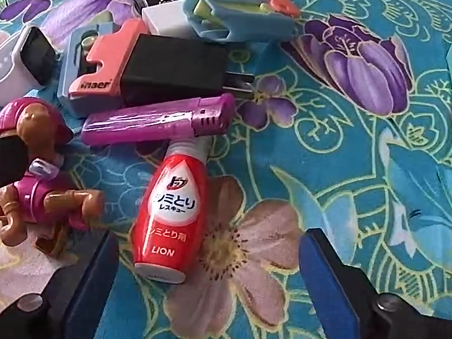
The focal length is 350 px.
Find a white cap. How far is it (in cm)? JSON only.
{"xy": [196, 147], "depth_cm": 15.8}
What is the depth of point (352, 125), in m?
0.180
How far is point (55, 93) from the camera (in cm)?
20.5
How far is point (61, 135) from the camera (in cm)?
17.2
